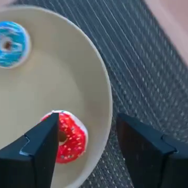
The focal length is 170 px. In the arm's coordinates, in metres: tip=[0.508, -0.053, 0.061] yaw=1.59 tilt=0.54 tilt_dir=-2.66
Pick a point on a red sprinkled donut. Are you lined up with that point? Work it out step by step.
Red sprinkled donut: pixel (67, 140)
Spot straight below the gripper: (100, 120)
Offset right in the image ≈ -0.028 m
Offset up in the image ≈ -0.017 m
Image right, in the arm's axes = (cos(yaw), sin(yaw)) = (cos(1.59), sin(1.59)) = (-0.019, 1.000)
Image up, in the arm's axes = (-sin(yaw), cos(yaw)) = (-1.000, -0.019)
Move = offset right × image right + offset up × image up = -0.028 × (-0.019, 1.000) + (-0.017) × (-1.000, -0.019) = (0.018, -0.028) m
New position = tip + move = (0.508, -0.053) + (0.018, -0.028) = (0.526, -0.081) m
Distance to move = √(0.018² + (-0.028)²) = 0.033 m
Lined up (within 0.02 m)? 0.033 ≥ 0.02, so no
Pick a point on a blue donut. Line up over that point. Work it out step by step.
Blue donut: pixel (7, 44)
Spot straight below the gripper: (100, 120)
Offset right in the image ≈ -0.095 m
Offset up in the image ≈ 0.078 m
Image right, in the arm's axes = (cos(yaw), sin(yaw)) = (cos(1.59), sin(1.59)) = (-0.019, 1.000)
Image up, in the arm's axes = (-sin(yaw), cos(yaw)) = (-1.000, -0.019)
Move = offset right × image right + offset up × image up = -0.095 × (-0.019, 1.000) + 0.078 × (-1.000, -0.019) = (-0.076, -0.096) m
New position = tip + move = (0.508, -0.053) + (-0.076, -0.096) = (0.432, -0.149) m
Distance to move = √((-0.076)² + (-0.096)²) = 0.122 m
Lined up before moving (within 0.02 m)? 0.122 ≥ 0.02, so no
